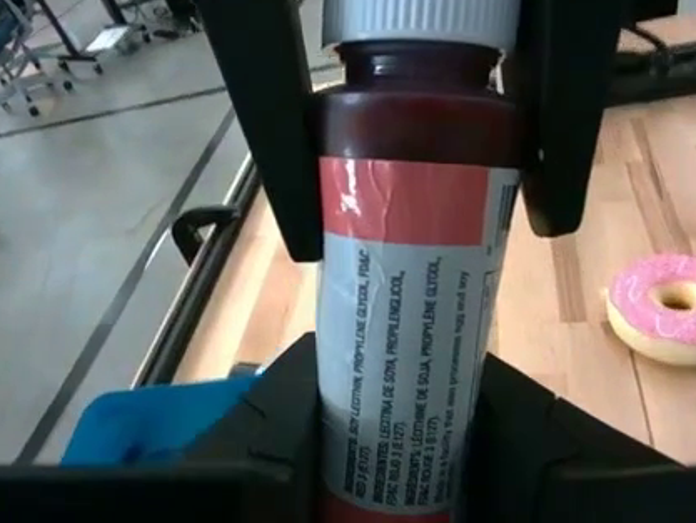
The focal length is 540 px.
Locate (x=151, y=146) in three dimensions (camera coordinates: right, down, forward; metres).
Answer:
(-1.052, -0.613, 2.843)

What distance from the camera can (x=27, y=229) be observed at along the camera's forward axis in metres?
2.575

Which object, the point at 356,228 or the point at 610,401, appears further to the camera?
the point at 610,401

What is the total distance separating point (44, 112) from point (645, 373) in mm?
4239

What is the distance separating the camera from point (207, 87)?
125.17 inches

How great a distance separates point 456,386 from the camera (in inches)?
2.78

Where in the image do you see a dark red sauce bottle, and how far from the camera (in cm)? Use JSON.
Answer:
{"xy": [416, 284], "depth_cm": 6.5}

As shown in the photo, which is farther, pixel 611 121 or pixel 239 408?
pixel 611 121

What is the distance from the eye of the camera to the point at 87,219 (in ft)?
8.143

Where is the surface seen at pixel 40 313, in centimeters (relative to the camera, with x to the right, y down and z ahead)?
(-120.2, 20.3, 207.2)

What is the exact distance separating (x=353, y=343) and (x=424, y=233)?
17mm

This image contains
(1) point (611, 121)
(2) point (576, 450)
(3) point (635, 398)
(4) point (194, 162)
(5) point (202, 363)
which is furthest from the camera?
(4) point (194, 162)

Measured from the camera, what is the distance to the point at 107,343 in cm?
184.1

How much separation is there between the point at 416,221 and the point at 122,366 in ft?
6.138

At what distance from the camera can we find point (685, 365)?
1.136ft

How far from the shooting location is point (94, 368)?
69.71 inches

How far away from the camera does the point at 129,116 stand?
3.230m

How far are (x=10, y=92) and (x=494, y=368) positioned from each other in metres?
4.614
